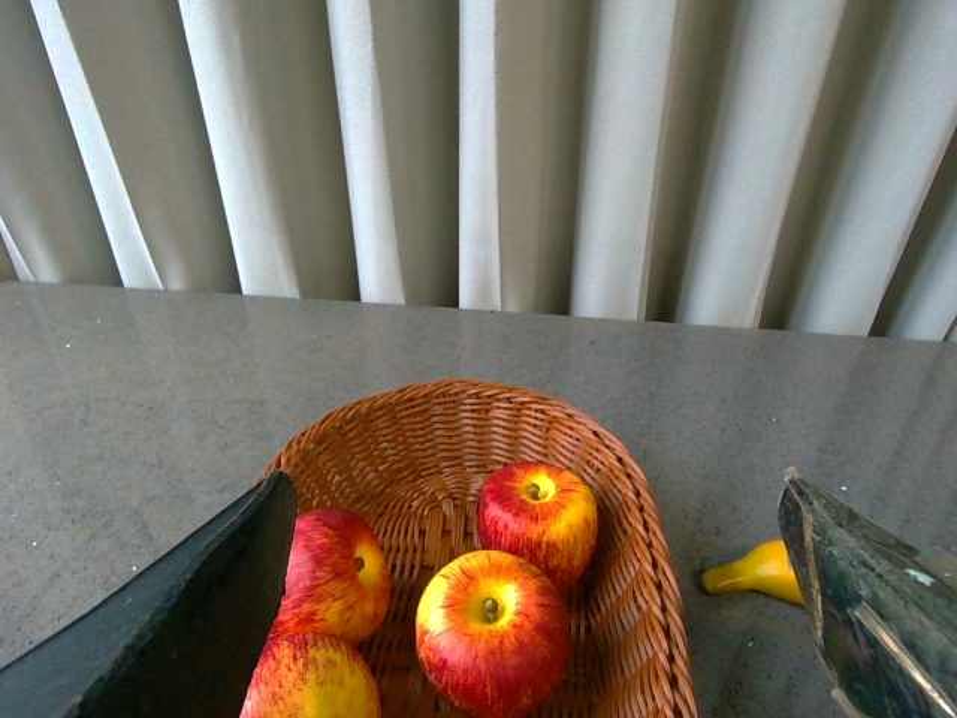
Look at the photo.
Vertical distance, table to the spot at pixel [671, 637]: 0.074 m
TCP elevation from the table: 0.241 m
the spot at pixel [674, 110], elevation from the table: 0.225 m
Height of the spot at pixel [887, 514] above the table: 0.000 m
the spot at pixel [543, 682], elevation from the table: 0.059 m
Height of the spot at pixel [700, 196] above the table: 0.138 m
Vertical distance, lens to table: 0.313 m
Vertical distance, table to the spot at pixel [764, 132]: 0.210 m
